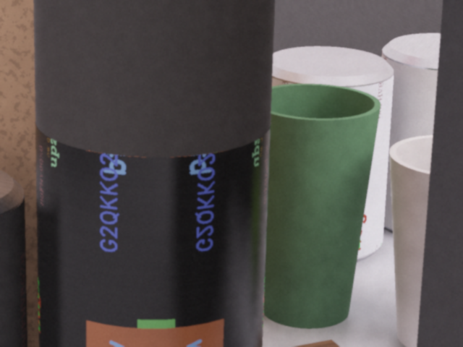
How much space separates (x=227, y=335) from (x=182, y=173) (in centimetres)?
7.0

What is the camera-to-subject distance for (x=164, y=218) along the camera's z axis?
20.45 inches

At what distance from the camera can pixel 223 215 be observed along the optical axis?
0.53 m

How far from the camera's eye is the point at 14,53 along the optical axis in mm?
607

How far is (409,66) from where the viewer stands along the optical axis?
2.737 feet

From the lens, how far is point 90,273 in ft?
1.74

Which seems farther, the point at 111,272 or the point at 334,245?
the point at 334,245

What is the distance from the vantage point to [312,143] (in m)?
0.71

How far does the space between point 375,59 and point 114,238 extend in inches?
13.33

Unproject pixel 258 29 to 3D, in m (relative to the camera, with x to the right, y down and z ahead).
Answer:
(0.010, -0.051, 0.518)

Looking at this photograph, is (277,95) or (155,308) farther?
(277,95)

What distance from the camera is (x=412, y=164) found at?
0.73 metres

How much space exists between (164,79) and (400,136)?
0.37 m

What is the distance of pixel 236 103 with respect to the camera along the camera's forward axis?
0.52 m

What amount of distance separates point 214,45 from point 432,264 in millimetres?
122

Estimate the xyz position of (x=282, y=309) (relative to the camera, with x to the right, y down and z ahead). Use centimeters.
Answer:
(2.6, 6.9, 74.7)

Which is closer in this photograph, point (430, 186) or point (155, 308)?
point (430, 186)
